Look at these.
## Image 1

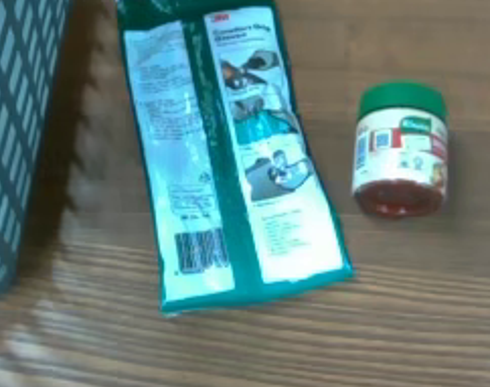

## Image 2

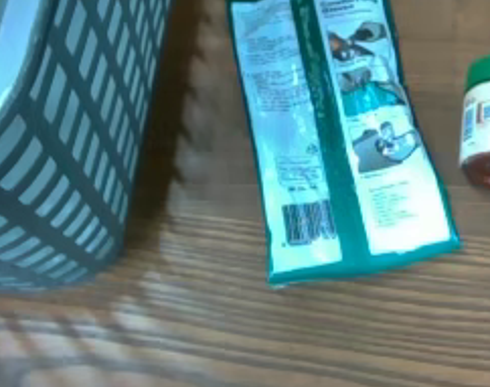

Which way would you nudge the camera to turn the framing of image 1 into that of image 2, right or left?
Left.

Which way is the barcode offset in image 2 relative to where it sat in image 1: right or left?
Right.

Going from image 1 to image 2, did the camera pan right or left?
Left.

